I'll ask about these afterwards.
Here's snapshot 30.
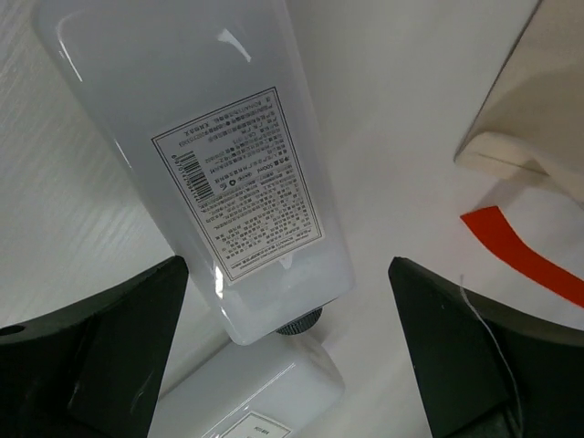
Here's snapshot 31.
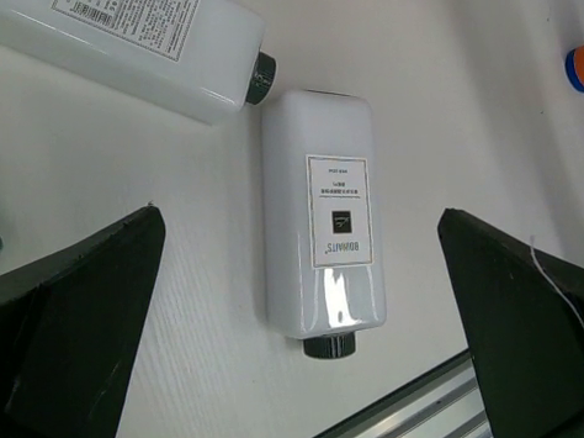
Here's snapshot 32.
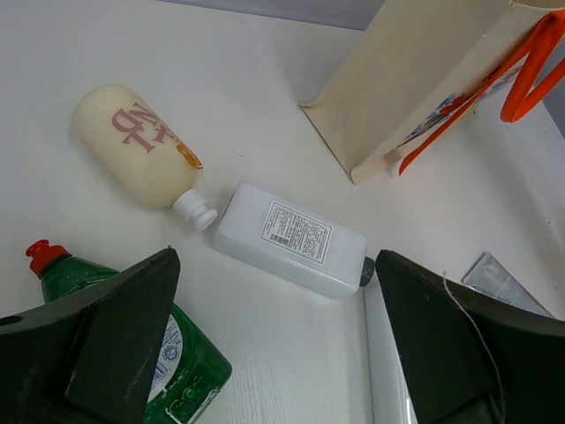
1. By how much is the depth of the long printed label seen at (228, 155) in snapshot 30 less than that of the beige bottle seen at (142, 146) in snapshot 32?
19.0 centimetres
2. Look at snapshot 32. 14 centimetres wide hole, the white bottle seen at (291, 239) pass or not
Yes
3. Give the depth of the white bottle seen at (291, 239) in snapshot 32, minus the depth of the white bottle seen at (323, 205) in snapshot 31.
4.9 centimetres
